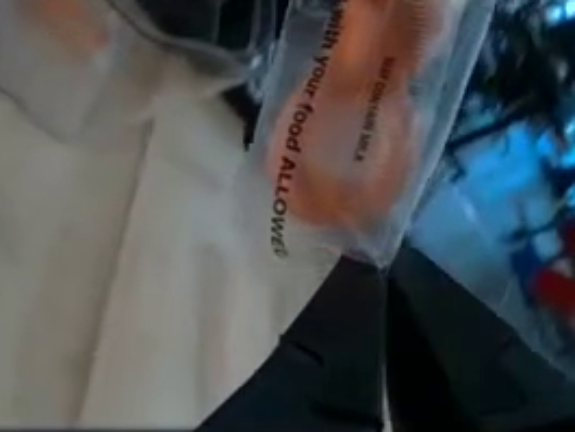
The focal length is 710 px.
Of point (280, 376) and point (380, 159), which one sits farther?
point (380, 159)

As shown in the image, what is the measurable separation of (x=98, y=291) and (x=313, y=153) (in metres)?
0.257

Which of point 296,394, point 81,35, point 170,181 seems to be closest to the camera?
point 296,394

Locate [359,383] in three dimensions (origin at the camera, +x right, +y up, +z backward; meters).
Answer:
(0.007, -0.015, -0.067)

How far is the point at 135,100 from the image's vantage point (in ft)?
1.380

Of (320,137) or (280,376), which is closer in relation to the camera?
(280,376)

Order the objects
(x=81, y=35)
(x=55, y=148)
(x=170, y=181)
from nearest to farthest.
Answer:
(x=55, y=148) < (x=81, y=35) < (x=170, y=181)

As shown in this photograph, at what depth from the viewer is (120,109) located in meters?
0.404

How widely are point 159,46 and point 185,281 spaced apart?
0.168 m

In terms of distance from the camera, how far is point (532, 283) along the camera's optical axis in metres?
4.180

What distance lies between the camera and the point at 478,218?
4510 millimetres

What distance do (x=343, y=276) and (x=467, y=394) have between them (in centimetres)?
3.1

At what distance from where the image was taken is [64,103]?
0.361m

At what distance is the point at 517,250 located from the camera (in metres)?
4.303

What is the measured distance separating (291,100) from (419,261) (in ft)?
0.097

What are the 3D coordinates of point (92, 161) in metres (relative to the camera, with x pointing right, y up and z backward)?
(-0.101, 0.029, -0.366)

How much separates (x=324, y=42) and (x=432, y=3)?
0.017 metres

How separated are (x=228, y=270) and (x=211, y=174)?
66 millimetres

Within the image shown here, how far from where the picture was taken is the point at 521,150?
4430 mm

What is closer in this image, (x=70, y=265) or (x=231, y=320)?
(x=70, y=265)

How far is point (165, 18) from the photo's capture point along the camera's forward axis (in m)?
0.482

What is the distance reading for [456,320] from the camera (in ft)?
0.261

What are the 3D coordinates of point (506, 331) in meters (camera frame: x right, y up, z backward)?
(0.024, -0.012, -0.077)
